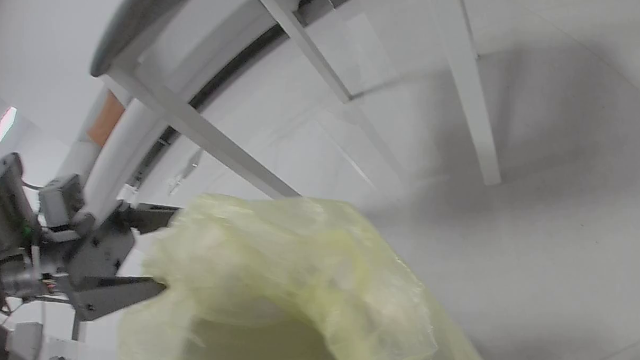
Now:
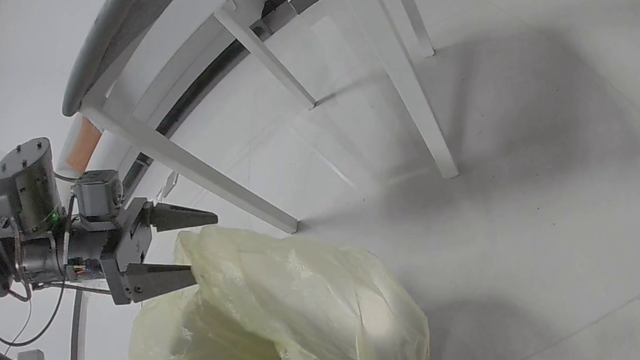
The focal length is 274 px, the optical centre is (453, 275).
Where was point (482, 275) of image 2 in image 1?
[520, 288]
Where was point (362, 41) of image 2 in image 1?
[400, 39]
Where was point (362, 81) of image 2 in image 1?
[400, 79]
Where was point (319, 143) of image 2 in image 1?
[352, 138]
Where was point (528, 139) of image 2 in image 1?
[572, 154]
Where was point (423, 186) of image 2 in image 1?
[462, 191]
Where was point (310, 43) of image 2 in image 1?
[345, 38]
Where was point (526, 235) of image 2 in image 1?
[567, 251]
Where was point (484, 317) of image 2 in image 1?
[519, 333]
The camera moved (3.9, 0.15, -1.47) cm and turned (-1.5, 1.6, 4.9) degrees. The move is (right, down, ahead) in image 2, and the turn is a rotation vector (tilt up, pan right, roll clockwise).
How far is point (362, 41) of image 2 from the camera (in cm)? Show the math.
In image 1: (400, 39)
Lens distortion: too large to triangulate
Depth ≈ 64.8 cm
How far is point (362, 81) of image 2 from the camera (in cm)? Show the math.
In image 1: (400, 79)
Lens distortion: too large to triangulate
Depth ≈ 57.0 cm
